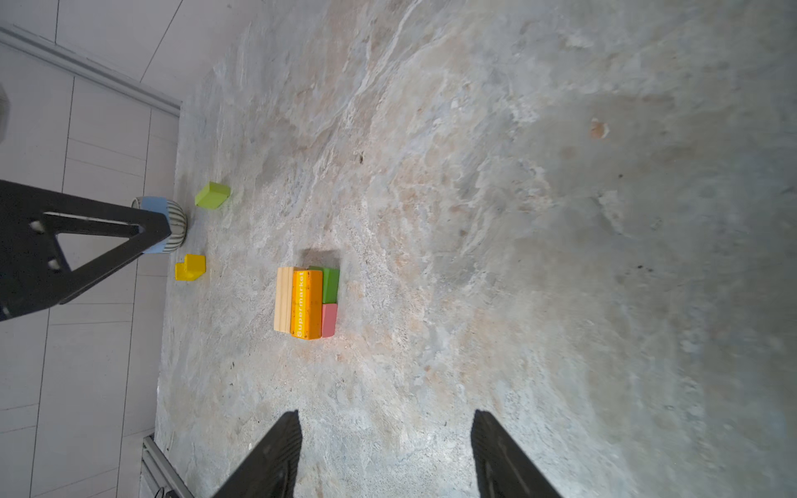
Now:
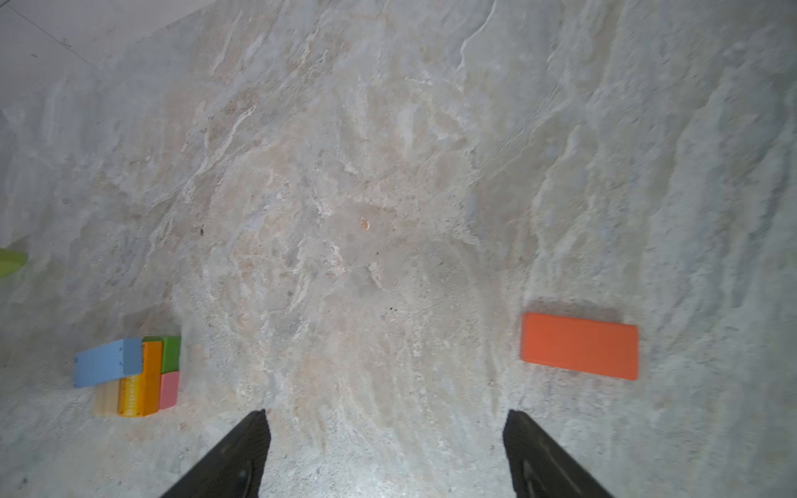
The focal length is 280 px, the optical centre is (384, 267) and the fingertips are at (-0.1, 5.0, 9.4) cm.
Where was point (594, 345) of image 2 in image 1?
out of view
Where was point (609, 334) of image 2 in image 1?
out of view
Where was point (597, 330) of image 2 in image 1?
out of view
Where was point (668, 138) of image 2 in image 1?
out of view
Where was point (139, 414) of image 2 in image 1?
[306, 337]
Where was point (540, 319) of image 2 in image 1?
out of view
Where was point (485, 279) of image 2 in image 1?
out of view
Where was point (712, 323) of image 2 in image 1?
out of view
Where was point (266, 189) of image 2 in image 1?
[438, 98]
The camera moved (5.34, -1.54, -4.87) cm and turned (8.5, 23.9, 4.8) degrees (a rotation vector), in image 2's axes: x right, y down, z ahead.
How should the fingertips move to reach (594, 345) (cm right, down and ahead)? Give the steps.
Match in image 1: out of view, so can't triangulate
Estimated depth ≈ 16.8 cm
Right of the camera ≈ 12.7 cm
Down from the camera ≈ 4.3 cm
From the fingertips = (right, down, depth) - fingertips = (12.7, 4.3, 16.8) - (-0.1, 5.0, 9.4) = (12.8, -0.7, 7.4) cm
Between the fingers? no
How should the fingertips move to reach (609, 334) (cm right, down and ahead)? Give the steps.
Match in image 1: out of view, so can't triangulate
Estimated depth ≈ 16.7 cm
Right of the camera ≈ 13.5 cm
Down from the camera ≈ 3.7 cm
From the fingertips = (right, down, depth) - fingertips = (13.5, 3.7, 16.7) - (-0.1, 5.0, 9.4) = (13.6, -1.3, 7.3) cm
Between the fingers? no
